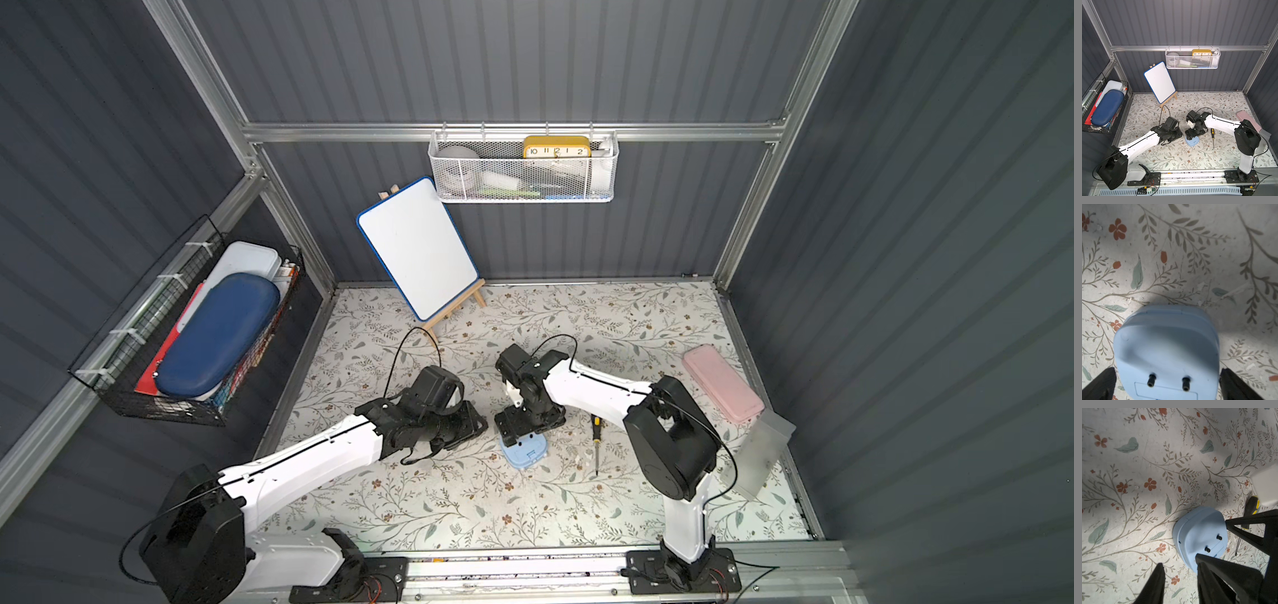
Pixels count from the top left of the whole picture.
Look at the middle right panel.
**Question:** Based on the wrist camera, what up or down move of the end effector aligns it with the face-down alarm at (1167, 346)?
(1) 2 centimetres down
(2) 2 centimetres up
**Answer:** 2

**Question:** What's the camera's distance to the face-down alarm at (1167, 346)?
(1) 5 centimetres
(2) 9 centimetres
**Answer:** 2

